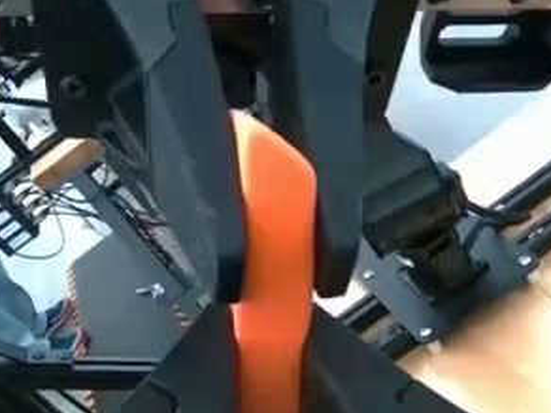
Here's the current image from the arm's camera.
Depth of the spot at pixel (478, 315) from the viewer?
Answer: roughly 56.4 centimetres
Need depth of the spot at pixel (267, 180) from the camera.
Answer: roughly 9.6 centimetres
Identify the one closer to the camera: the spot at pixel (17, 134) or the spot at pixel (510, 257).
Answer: the spot at pixel (510, 257)
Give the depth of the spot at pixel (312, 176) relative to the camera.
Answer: roughly 9.7 centimetres
